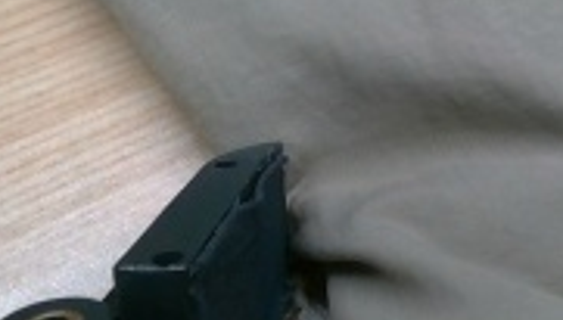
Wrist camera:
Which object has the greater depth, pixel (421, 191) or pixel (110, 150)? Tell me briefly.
Of pixel (421, 191) and pixel (110, 150), the camera is farther from pixel (110, 150).
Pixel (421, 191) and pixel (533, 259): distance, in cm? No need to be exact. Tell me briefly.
The direct distance between pixel (421, 191) and pixel (533, 259) works out to 2 cm.
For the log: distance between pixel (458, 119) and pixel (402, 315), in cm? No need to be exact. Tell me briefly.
Straight-line distance, pixel (458, 119) to pixel (402, 315): 3 cm.
